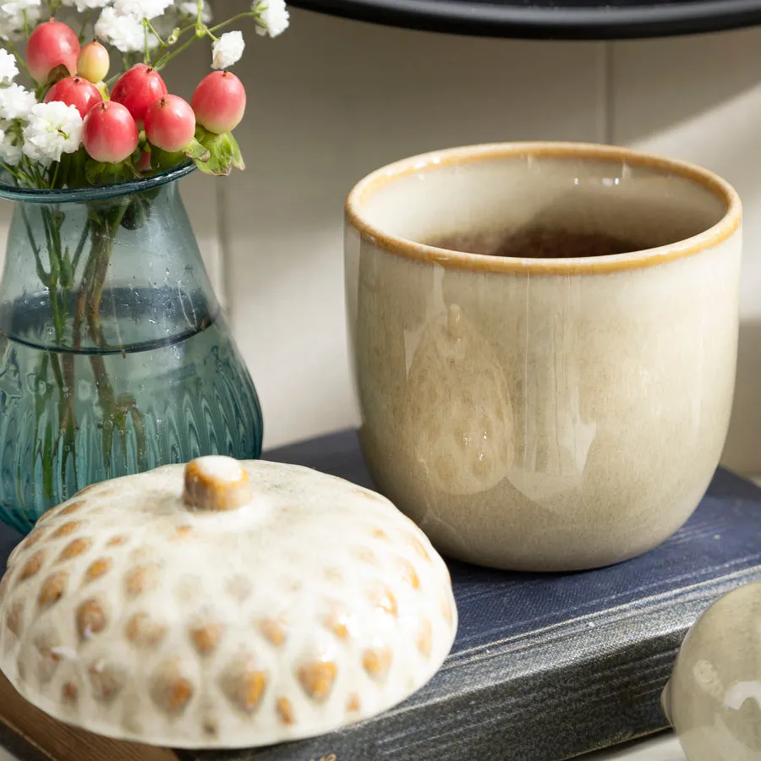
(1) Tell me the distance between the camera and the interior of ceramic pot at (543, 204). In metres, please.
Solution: Roughly 0.514 m.
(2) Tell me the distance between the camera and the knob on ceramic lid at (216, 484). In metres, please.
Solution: Roughly 0.408 m.
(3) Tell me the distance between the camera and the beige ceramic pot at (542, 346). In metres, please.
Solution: Roughly 0.438 m.
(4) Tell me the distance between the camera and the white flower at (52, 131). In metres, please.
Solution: Roughly 0.429 m.
